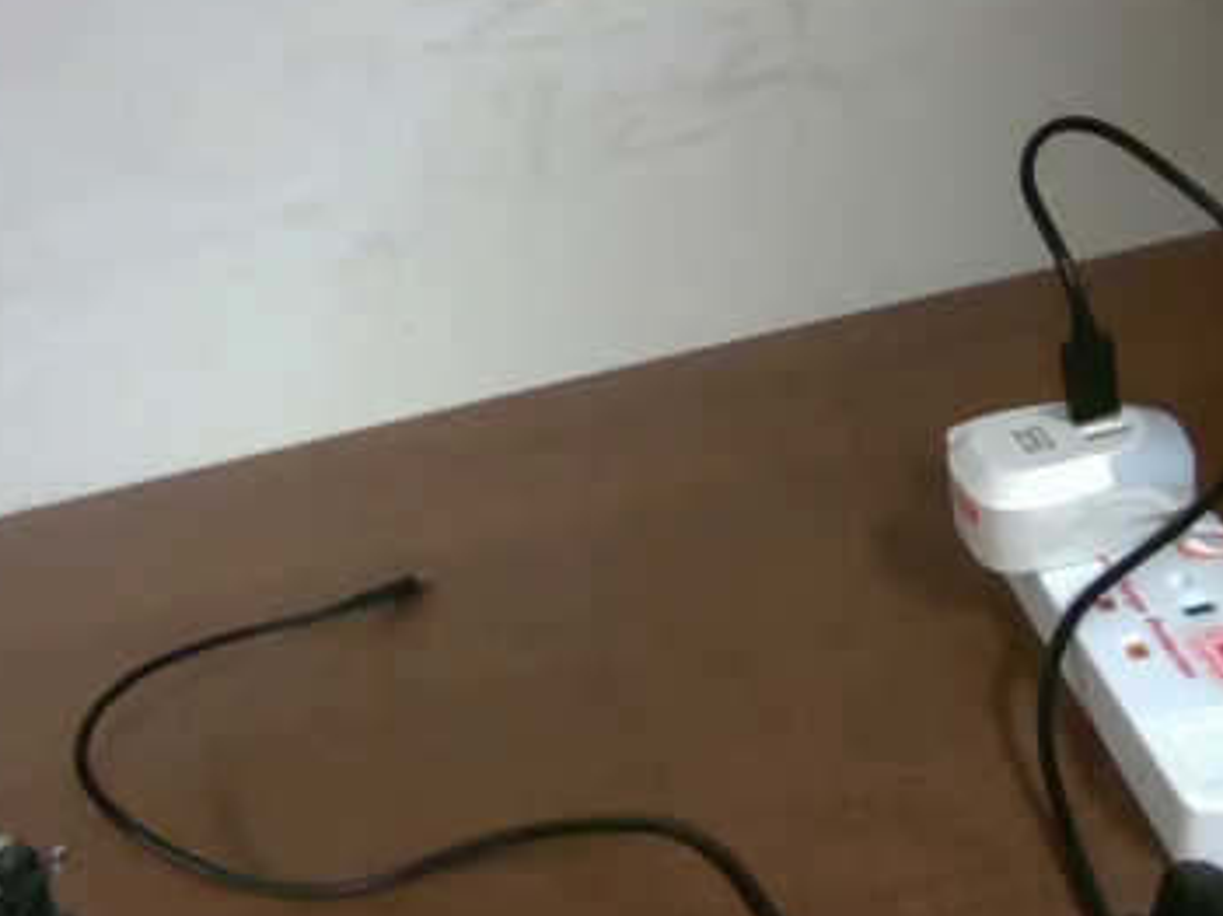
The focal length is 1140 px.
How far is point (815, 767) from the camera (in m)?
0.338
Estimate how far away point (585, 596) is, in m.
0.444
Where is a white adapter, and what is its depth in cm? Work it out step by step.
Position in the image: (1064, 491)
Opposite edges: (955, 502), (1193, 462)
Size in pixels = sqrt((1193 - 955)**2 + (502 - 462)**2) = 241 px
True size ~ 7.1 cm
Distance = focal length * true size / size in pixels = 1140 * 7.1 / 241 = 33.6 cm
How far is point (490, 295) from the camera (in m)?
0.605
